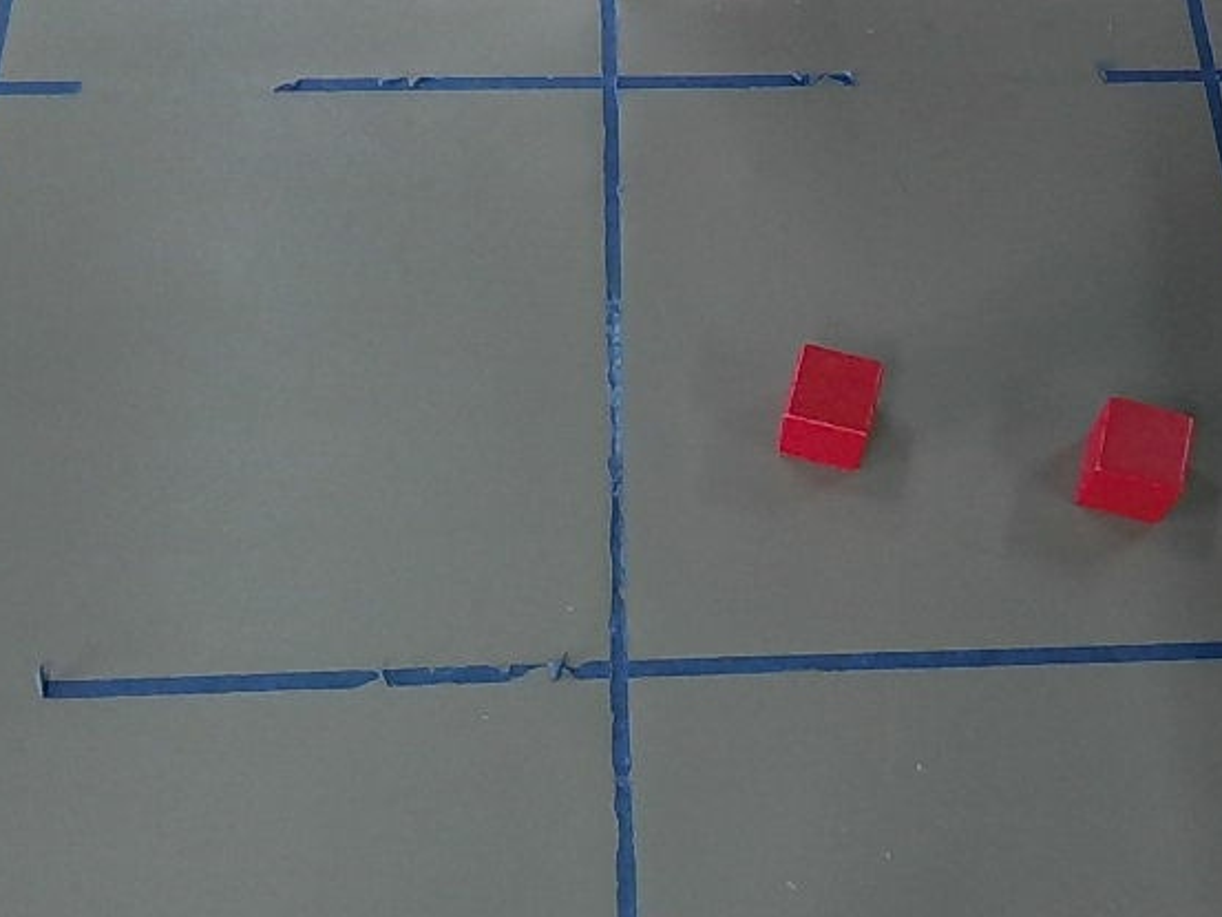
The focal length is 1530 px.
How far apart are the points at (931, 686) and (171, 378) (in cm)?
47.4
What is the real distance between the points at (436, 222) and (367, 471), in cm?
17.3
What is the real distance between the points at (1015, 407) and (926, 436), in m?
0.059
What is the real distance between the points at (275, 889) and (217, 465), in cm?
24.6
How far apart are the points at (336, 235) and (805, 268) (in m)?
0.290
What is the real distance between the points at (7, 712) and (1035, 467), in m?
0.584
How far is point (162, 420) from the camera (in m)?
0.884
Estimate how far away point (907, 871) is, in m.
0.796
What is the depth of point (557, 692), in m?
0.828
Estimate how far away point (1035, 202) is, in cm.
96.8
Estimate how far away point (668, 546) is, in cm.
86.6
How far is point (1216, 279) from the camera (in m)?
0.957
